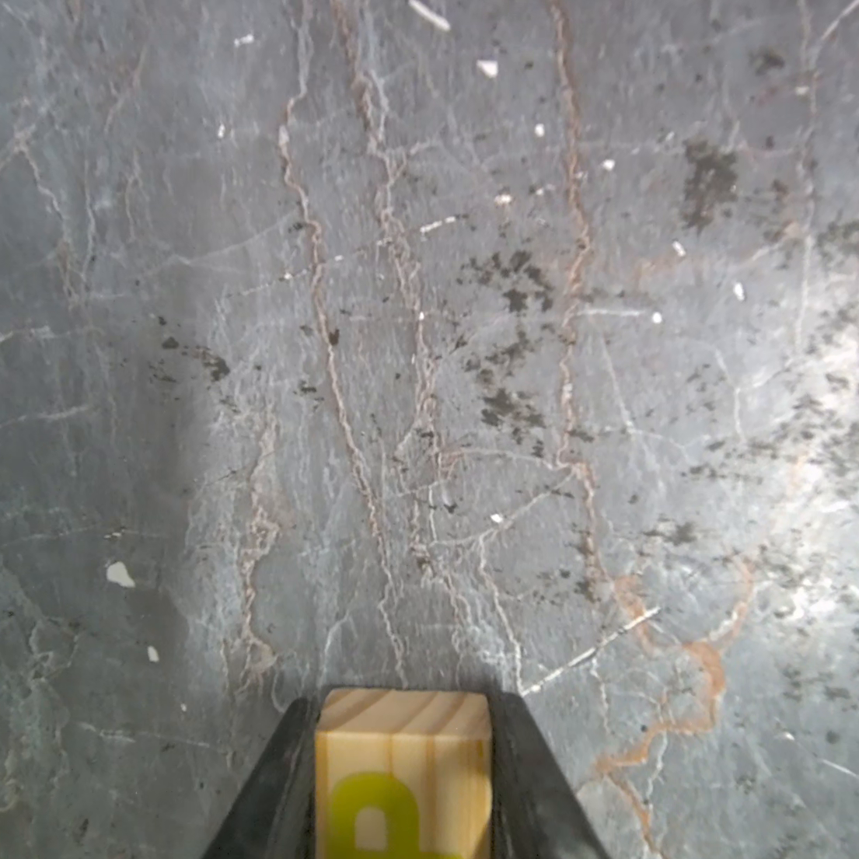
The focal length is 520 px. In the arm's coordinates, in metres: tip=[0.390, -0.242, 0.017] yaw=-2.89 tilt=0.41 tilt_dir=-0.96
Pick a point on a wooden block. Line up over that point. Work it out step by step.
Wooden block: at (400, 743)
Spot straight below the gripper: (406, 734)
Offset right in the image ≈ 0.001 m
Offset up in the image ≈ 0.006 m
Image right, in the arm's axes = (cos(yaw), sin(yaw)) = (cos(-2.89), sin(-2.89)) = (-0.969, -0.249)
Image up, in the arm's axes = (-sin(yaw), cos(yaw)) = (0.249, -0.969)
Move = offset right * image right + offset up * image up = 0.001 * (-0.969, -0.249) + 0.006 * (0.249, -0.969) = (0.001, -0.006) m
Goal = tip + move = (0.390, -0.242) + (0.001, -0.006) = (0.391, -0.248) m
Length of the move = sqrt(0.001^2 + (-0.006)^2) = 0.006 m
Lined up already (within 0.02 m)? 0.006 < 0.02, so yes
